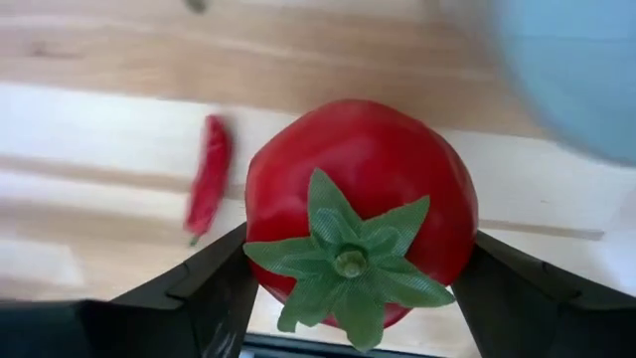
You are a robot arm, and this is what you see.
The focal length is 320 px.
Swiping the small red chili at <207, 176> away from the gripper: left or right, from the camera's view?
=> left
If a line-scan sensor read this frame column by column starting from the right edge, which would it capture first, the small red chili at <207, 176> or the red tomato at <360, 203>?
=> the red tomato
